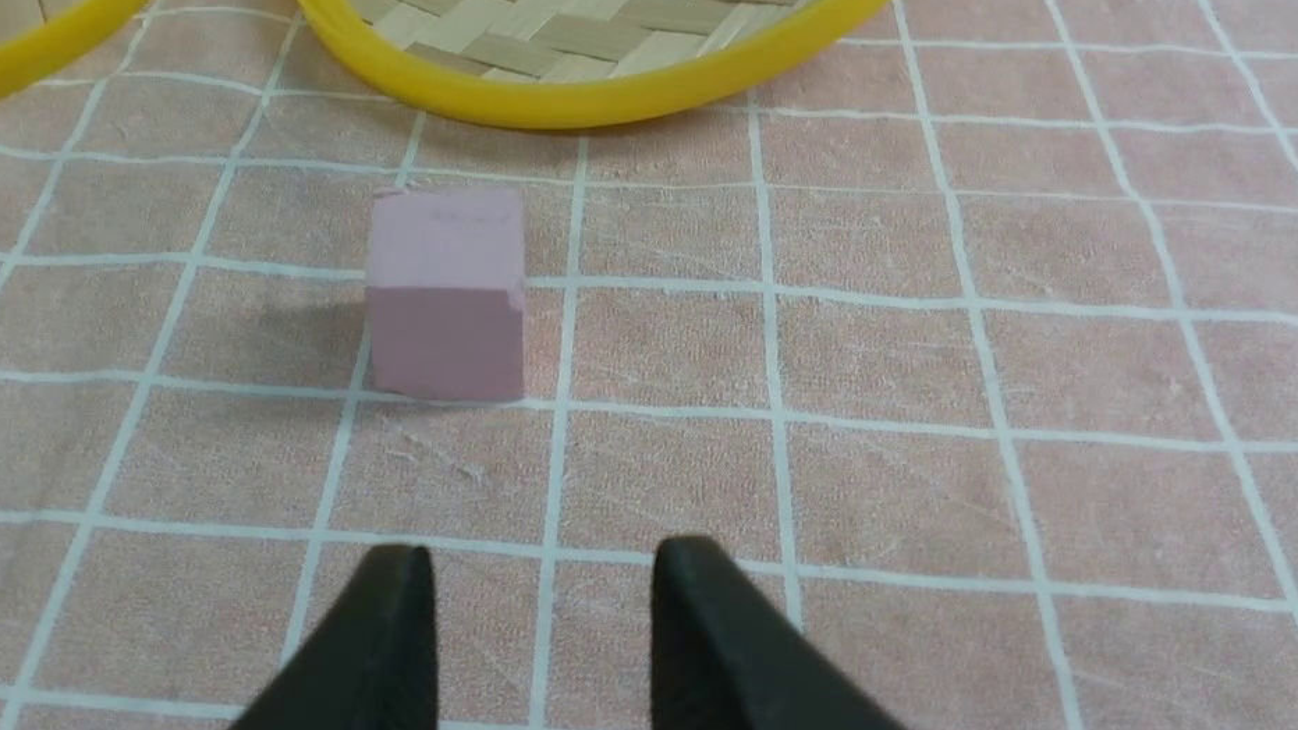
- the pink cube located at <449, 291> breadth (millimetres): 34
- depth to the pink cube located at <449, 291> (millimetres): 265
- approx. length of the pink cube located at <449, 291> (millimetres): 47
